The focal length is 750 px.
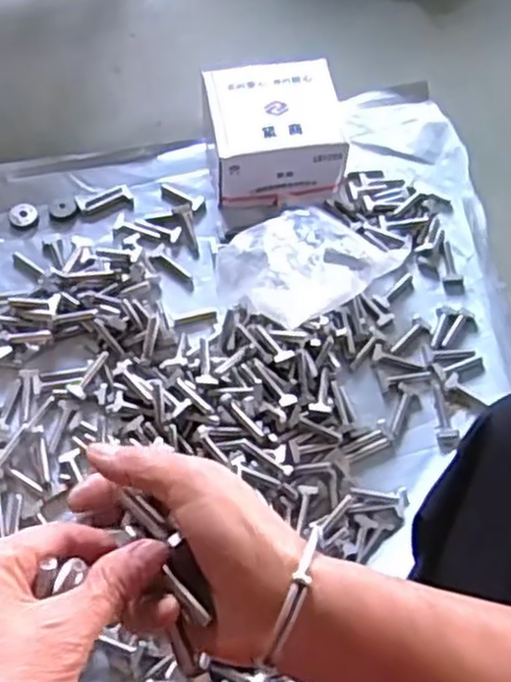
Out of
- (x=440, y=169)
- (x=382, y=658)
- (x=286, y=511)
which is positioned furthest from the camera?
(x=440, y=169)

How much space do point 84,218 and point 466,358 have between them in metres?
0.447

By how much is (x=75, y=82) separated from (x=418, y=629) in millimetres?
835

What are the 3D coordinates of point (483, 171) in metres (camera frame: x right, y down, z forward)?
(0.283, -0.211, 0.922)

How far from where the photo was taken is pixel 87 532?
32.9cm

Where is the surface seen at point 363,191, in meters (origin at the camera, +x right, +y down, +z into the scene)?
(0.124, -0.174, 0.857)

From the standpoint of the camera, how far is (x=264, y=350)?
746 mm

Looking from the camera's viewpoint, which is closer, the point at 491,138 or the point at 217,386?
the point at 217,386

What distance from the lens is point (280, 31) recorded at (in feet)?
3.298

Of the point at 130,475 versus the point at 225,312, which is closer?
the point at 130,475

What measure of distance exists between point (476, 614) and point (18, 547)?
0.181 meters

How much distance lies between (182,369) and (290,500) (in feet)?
0.535

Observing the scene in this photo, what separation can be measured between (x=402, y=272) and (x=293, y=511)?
303 mm

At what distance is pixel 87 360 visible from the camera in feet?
2.483

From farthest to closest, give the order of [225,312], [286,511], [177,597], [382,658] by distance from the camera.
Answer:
[225,312] > [286,511] > [177,597] > [382,658]

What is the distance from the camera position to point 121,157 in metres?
0.886

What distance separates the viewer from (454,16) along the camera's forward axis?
1016 mm

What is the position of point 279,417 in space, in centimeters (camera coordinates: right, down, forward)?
(2.3, 7.1, 71.4)

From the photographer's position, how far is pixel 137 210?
0.849m

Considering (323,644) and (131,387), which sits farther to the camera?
(131,387)

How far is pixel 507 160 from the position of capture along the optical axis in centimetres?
92.2

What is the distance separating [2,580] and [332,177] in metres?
0.652

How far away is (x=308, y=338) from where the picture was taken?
752mm
